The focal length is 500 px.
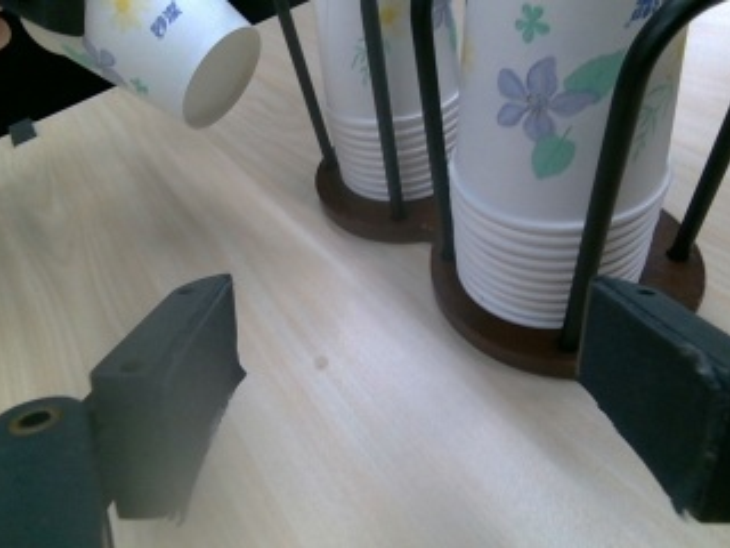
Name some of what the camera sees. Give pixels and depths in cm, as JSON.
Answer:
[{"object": "held cup", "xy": [165, 53], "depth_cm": 19.8}]

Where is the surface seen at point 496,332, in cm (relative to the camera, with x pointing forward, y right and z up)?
(18.8, 5.0, -2.2)

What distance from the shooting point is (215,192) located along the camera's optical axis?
313 millimetres

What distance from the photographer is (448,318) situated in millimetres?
205

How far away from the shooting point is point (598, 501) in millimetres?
153

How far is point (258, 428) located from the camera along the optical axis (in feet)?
0.635

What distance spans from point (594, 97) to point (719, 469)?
91mm

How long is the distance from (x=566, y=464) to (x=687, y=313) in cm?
10.2

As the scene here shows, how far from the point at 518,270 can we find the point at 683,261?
0.257 feet

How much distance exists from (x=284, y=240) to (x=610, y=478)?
0.603 ft

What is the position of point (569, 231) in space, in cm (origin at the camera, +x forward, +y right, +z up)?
(15.0, 6.2, 1.3)

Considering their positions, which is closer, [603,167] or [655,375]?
[655,375]

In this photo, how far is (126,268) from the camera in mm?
277

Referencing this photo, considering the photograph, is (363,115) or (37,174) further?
(37,174)

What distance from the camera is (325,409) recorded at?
0.635ft

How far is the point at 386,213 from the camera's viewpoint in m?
0.247

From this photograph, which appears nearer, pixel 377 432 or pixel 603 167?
pixel 603 167

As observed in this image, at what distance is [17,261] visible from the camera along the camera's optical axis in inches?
11.91
